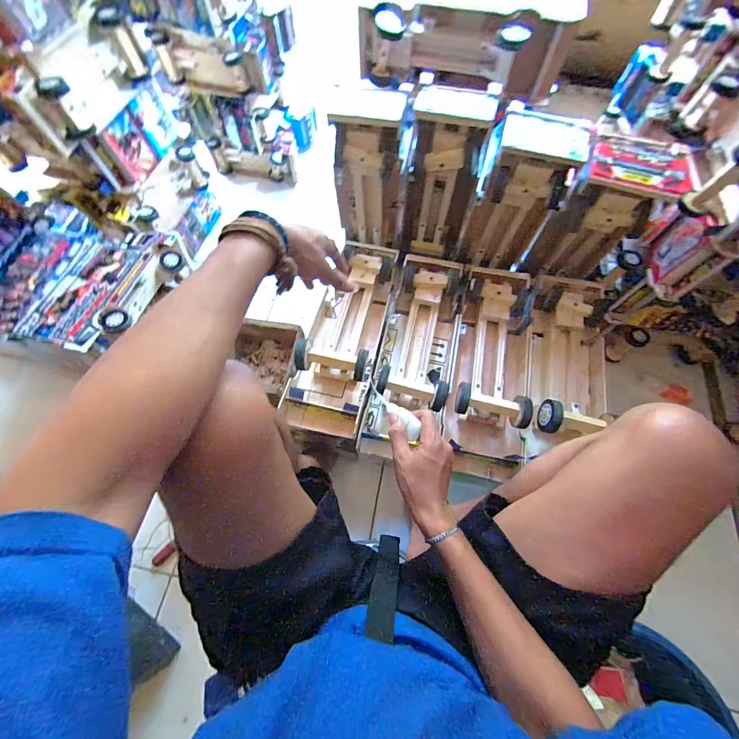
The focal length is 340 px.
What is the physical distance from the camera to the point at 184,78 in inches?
35.82

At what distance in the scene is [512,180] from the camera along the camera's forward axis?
61.0cm

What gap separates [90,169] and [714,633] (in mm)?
1715

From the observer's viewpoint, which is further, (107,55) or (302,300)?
(302,300)

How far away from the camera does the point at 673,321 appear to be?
74.5 cm

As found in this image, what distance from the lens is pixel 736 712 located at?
0.647 metres

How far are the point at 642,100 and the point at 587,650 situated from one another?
3.655 ft

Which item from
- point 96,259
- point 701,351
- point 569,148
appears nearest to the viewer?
point 569,148

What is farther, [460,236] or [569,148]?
[460,236]

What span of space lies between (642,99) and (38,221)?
4.632 ft

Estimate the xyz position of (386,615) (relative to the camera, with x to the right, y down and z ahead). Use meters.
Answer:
(0.019, 0.278, 0.379)

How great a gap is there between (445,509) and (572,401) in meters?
0.458

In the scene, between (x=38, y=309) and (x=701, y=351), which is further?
(x=701, y=351)

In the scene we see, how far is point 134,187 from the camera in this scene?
780 millimetres

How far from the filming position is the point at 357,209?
818 millimetres

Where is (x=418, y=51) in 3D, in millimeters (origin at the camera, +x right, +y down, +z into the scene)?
(112, -726, 765)

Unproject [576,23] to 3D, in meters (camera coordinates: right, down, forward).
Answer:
(0.415, -0.695, 0.674)

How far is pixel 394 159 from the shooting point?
2.251ft

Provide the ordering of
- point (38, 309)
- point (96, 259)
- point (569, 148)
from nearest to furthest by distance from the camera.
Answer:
point (569, 148) → point (38, 309) → point (96, 259)

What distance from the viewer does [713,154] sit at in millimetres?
586

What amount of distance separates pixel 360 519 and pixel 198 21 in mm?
1162

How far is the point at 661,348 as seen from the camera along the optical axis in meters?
0.819

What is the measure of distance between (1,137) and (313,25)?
819 mm
